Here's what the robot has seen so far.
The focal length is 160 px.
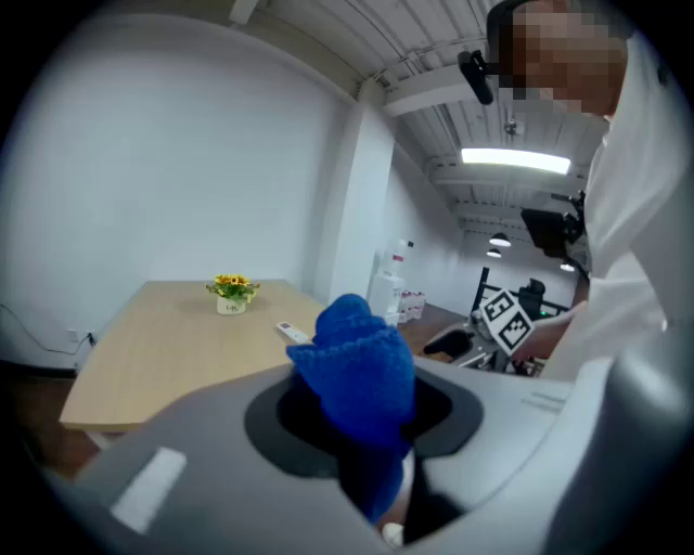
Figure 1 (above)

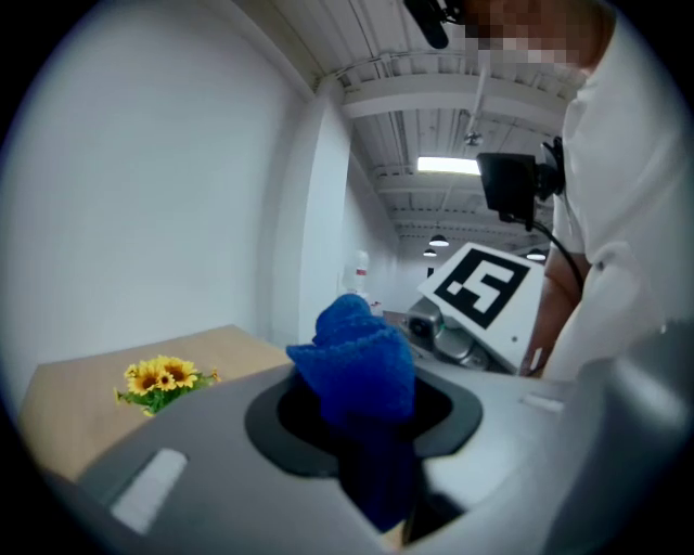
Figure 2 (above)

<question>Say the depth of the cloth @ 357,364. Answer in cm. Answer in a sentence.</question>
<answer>The estimated depth of the cloth @ 357,364 from the camera is 6.7cm.</answer>
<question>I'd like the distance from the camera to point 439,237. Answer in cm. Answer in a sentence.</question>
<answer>The distance between the lens and point 439,237 is 329.9cm.</answer>
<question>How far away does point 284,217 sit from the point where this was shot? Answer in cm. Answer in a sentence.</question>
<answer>The distance from the camera to point 284,217 is 101.4cm.</answer>
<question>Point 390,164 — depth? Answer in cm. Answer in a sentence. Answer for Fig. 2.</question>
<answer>The camera's distance to point 390,164 comes out to 236.7cm.</answer>
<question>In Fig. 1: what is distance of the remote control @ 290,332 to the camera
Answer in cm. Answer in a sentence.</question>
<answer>From the lens, the remote control @ 290,332 is about 57.1cm away.</answer>
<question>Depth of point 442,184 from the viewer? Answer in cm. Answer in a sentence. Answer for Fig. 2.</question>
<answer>Point 442,184 lies at roughly 241.7cm from the camera.</answer>
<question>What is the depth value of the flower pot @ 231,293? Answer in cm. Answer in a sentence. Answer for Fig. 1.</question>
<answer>As far as I can tell, the flower pot @ 231,293 is 55.6cm from the camera.</answer>
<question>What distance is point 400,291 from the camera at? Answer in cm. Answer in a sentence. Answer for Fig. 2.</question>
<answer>The range from the camera to point 400,291 is 451.2cm.</answer>
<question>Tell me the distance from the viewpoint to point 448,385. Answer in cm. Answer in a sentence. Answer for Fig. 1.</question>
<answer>Point 448,385 sits 6.1cm from the camera.</answer>
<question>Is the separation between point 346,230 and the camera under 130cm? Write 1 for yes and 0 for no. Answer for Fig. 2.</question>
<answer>0</answer>
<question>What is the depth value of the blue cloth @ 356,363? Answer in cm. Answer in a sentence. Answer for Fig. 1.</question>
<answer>Relative to the camera, the blue cloth @ 356,363 sits at a depth of 6.7cm.</answer>
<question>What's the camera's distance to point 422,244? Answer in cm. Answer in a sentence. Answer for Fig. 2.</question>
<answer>In camera coordinates, point 422,244 has a depth of 435.3cm.</answer>
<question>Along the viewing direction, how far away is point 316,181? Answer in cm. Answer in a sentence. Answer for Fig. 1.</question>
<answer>From the lens, point 316,181 is about 125.6cm away.</answer>
